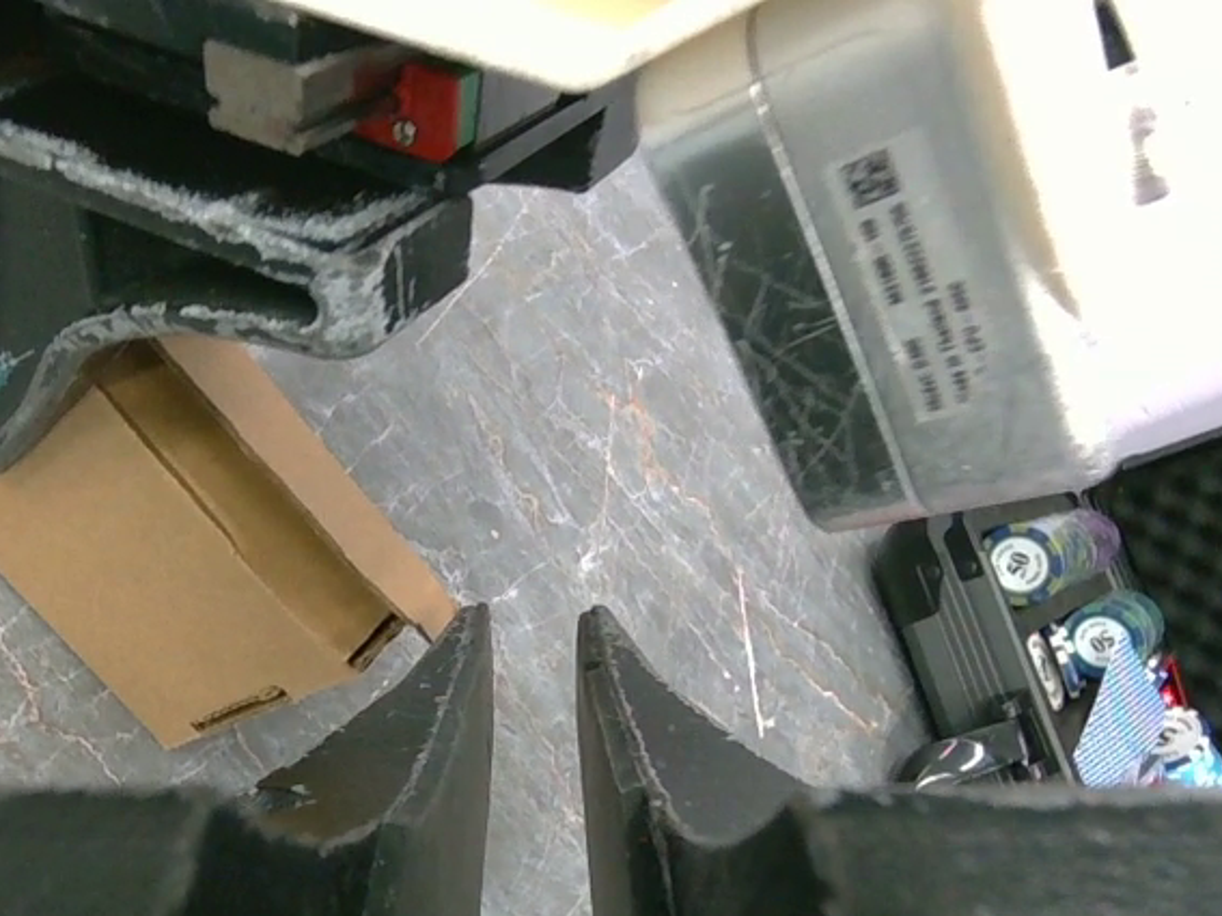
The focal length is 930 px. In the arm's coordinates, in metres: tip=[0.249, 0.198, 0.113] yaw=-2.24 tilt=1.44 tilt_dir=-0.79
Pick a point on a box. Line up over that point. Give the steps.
Box: pixel (182, 529)
Going straight down, the gripper lands at: (238, 753)
Offset right in the picture ~ -0.047 m
Offset up in the picture ~ 0.015 m
Picture right, in the arm's axes = (cos(yaw), sin(yaw)) = (cos(-2.24), sin(-2.24)) = (-0.620, -0.784)
Picture up, in the arm's axes = (-sin(yaw), cos(yaw)) = (0.784, -0.620)
Move = offset right * picture right + offset up * picture up = -0.047 * (-0.620, -0.784) + 0.015 * (0.784, -0.620) = (0.041, 0.028) m
Goal = tip + move = (0.249, 0.198) + (0.041, 0.028) = (0.290, 0.226) m
Length of the move = sqrt(0.041**2 + 0.028**2) = 0.050 m
Lined up to begin with (within 0.02 m)? 0.050 >= 0.02, so no
